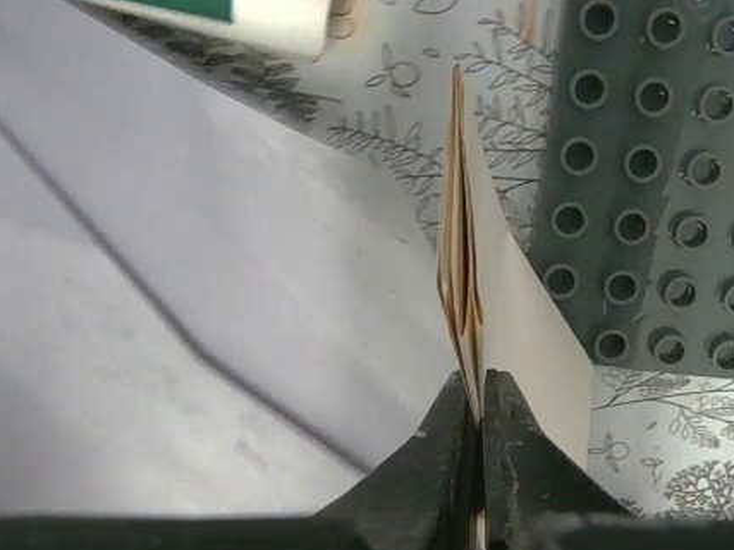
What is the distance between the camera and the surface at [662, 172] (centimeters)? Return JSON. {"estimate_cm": 18.0}
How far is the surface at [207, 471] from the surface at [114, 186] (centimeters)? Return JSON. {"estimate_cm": 8.5}
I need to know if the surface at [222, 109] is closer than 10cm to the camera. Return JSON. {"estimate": false}
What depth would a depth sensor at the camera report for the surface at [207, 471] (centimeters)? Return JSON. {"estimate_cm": 22.6}
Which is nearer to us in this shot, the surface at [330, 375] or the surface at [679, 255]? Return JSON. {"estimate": "surface at [679, 255]"}
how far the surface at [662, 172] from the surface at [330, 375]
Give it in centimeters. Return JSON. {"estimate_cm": 10.7}
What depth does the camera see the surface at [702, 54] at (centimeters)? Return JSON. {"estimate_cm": 17.2}
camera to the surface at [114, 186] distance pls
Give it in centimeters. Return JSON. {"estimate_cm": 20.7}
